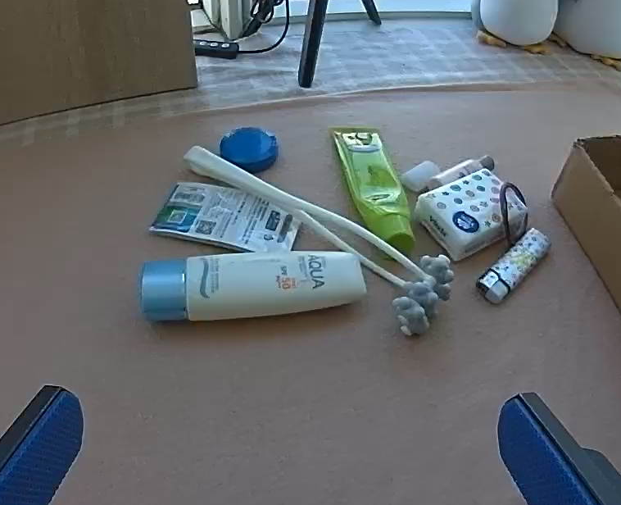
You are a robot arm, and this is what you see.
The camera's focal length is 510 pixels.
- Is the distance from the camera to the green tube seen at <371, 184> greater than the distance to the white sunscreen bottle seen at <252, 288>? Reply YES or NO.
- YES
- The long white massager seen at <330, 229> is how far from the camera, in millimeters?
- Around 380 mm.
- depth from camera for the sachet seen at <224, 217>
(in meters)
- Maybe 0.371 m.
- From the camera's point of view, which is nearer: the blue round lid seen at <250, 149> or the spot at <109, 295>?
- The closer one is the spot at <109, 295>.
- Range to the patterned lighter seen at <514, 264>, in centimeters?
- About 35.3 cm.
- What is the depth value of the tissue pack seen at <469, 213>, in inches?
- 14.1 in or so.
